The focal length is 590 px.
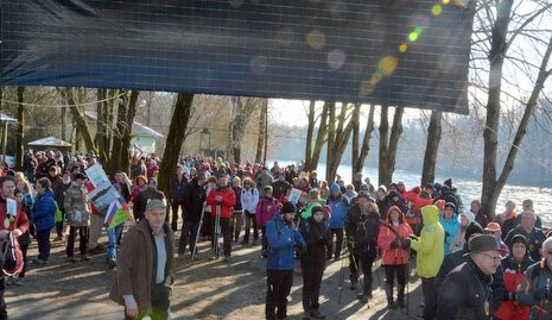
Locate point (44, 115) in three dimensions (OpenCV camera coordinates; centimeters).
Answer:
(-1882, -356, 4804)

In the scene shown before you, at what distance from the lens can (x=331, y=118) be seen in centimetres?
2378

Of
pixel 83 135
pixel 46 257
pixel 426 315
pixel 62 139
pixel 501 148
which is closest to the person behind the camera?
pixel 426 315

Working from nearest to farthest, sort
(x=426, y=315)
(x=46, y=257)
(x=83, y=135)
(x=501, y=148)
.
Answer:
(x=426, y=315)
(x=46, y=257)
(x=501, y=148)
(x=83, y=135)

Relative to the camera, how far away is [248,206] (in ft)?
47.4

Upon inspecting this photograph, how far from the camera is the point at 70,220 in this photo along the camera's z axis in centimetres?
1116

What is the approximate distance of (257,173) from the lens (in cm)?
1991

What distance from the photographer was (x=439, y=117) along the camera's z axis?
1614cm

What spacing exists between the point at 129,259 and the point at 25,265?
556 cm

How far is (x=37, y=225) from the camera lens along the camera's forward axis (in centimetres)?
1040

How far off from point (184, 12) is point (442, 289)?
14.9ft

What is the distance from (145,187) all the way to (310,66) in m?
6.28

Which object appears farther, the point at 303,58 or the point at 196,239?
the point at 196,239

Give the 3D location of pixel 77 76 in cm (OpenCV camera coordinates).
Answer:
(-240, -101, 717)

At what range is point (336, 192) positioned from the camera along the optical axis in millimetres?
13648

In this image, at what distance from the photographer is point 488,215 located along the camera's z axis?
1279 cm

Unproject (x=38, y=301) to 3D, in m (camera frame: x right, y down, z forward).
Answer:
(-3.38, 2.01, 8.32)

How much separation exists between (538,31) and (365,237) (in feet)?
19.5

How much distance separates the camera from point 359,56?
7.51 metres

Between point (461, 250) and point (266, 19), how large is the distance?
3970 mm

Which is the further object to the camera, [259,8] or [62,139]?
[62,139]

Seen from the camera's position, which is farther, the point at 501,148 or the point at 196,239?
the point at 501,148

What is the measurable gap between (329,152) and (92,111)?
2181cm
